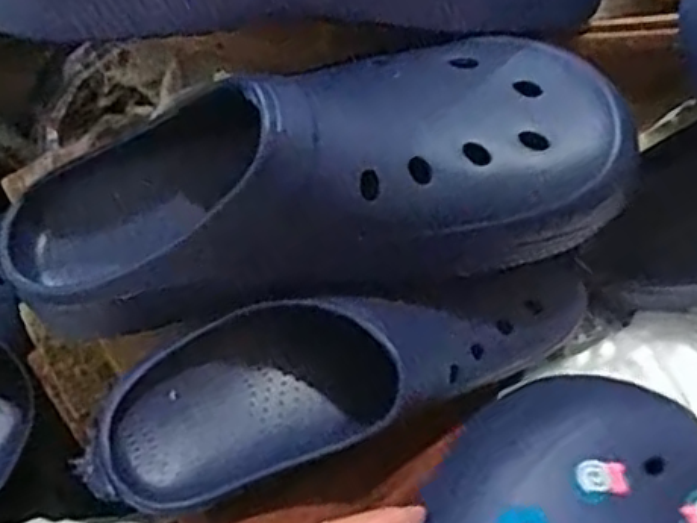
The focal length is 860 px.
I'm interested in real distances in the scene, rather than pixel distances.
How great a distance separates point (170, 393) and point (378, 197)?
6.54 inches

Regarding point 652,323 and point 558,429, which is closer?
point 558,429

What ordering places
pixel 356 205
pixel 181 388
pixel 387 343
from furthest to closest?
pixel 181 388 > pixel 387 343 > pixel 356 205

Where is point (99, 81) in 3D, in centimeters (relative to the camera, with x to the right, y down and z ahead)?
(-16.7, -12.1, 56.3)

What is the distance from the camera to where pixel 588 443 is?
1.252 ft

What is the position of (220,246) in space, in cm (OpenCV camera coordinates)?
(-5.7, -0.7, 38.5)

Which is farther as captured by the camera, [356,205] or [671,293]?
[671,293]

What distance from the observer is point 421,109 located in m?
0.378

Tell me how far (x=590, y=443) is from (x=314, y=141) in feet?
0.580

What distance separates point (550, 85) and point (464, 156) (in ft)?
0.190

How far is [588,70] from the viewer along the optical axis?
39.6cm

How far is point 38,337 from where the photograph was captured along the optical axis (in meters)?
0.531

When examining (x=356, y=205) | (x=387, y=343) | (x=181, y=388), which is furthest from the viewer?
(x=181, y=388)

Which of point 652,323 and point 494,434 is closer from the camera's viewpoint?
point 494,434

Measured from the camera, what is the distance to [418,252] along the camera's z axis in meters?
0.391

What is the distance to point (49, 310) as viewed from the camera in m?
0.417

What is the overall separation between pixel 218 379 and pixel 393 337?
0.105 meters

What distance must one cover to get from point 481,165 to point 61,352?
0.292 meters

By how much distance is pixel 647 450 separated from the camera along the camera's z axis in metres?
0.389

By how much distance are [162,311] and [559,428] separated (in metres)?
0.192

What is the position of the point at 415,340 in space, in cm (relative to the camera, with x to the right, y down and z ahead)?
(3.2, 3.7, 41.2)

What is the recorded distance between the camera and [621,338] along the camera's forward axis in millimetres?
485

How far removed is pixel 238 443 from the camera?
0.442 meters
